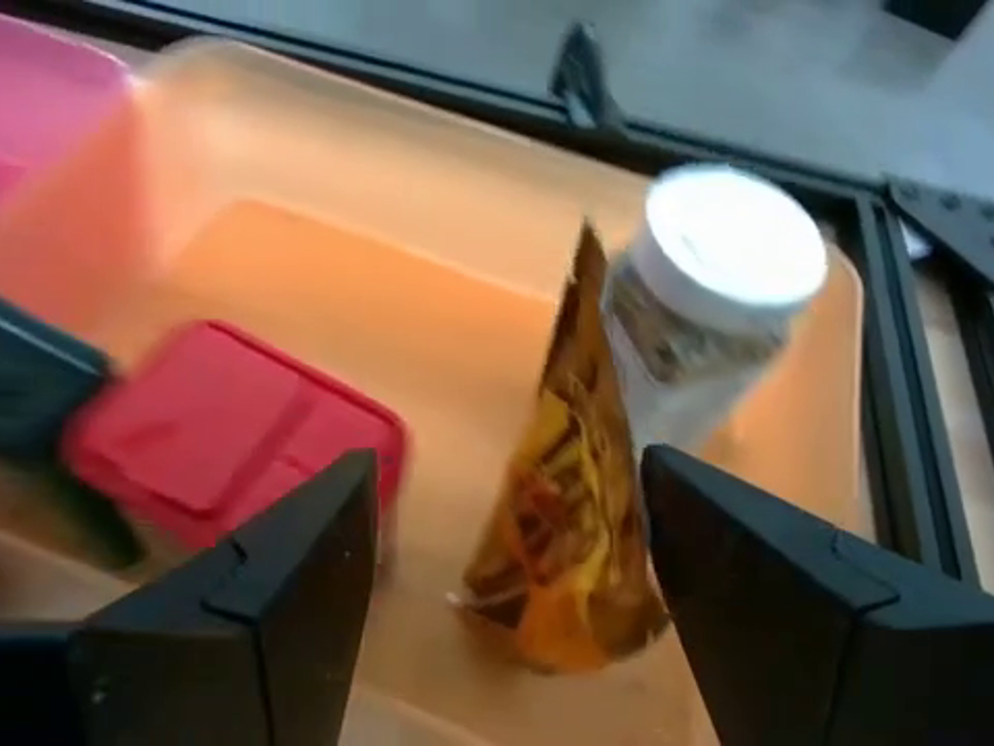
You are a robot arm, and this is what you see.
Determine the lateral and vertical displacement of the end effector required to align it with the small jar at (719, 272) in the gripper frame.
Right: 49 mm, up: 21 mm
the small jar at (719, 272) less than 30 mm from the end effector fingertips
No
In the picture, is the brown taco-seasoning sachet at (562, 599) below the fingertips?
Yes
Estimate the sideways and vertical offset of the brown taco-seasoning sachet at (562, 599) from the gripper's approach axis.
Right: 13 mm, down: 48 mm
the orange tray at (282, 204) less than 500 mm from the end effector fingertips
Yes
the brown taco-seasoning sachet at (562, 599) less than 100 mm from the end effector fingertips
Yes
